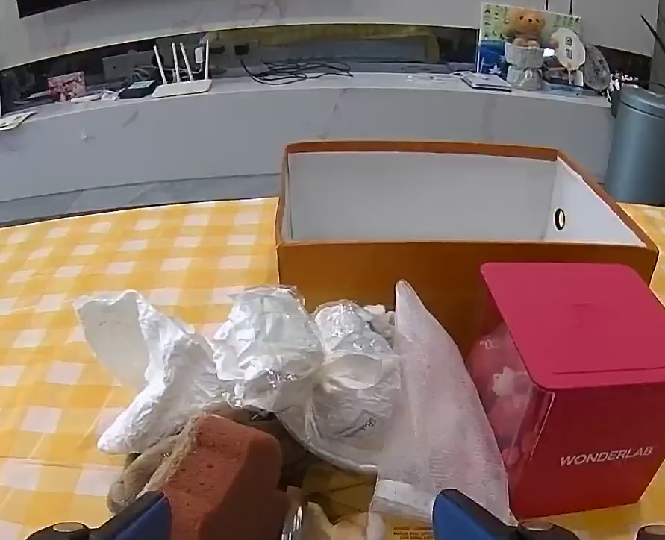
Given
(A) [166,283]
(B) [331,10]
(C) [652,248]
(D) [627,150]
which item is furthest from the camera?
(B) [331,10]

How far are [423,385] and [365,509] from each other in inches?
2.89

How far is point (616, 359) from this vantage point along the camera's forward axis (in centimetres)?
26.3

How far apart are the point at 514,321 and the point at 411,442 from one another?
8.6 cm

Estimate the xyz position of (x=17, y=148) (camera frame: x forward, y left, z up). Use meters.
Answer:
(1.726, 1.093, 0.474)

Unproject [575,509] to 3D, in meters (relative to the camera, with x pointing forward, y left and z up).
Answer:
(0.305, -0.157, -0.145)

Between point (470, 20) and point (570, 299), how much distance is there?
1.785 metres

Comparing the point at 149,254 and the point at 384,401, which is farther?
the point at 149,254

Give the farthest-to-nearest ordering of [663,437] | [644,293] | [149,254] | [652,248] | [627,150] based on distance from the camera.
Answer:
1. [627,150]
2. [149,254]
3. [652,248]
4. [644,293]
5. [663,437]

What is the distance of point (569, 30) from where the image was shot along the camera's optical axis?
5.793 feet

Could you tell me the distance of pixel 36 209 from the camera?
1731 millimetres

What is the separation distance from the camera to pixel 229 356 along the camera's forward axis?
0.823ft

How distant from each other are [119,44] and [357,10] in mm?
838

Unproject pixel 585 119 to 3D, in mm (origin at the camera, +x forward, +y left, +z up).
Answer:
(1730, -857, 542)

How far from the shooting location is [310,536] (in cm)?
26.2

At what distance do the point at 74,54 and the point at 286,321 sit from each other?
2019mm

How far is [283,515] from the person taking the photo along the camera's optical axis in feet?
0.891

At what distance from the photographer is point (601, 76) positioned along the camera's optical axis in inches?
71.06

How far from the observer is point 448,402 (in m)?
0.305

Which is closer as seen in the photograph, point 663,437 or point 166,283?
point 663,437

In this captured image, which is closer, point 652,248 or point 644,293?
point 644,293

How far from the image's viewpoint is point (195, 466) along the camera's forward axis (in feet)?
0.685

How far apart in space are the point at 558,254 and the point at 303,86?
58.66 inches
